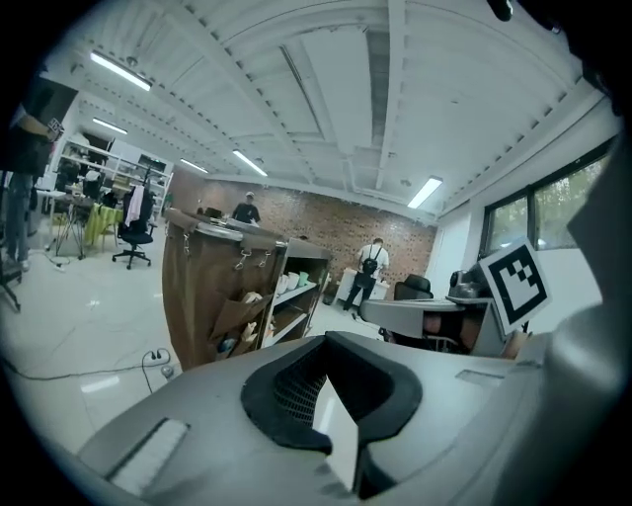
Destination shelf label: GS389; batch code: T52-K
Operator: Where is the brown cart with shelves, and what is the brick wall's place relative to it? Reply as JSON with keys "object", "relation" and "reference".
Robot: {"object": "brown cart with shelves", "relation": "in front of", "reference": "brick wall"}
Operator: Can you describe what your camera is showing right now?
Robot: It is a wide, rounded view of a bright workshop or office with a white ceiling, a brick wall, desks, chairs, a few people and a brown cart with shelves, with a grey surface and a dark gripper close up.
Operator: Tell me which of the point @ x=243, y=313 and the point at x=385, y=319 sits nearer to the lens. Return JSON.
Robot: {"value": "point at x=385, y=319"}
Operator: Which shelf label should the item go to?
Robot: It should go to the shelf labelled GS389.
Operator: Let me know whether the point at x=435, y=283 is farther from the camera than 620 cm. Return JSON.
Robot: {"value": false}
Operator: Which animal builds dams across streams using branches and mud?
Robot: Beavers build dams out of branches and mud.
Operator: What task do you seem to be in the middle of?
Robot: It isn't clear, as the gripper doesn't plainly hold anything to work on, though people are standing and working in the room behind.
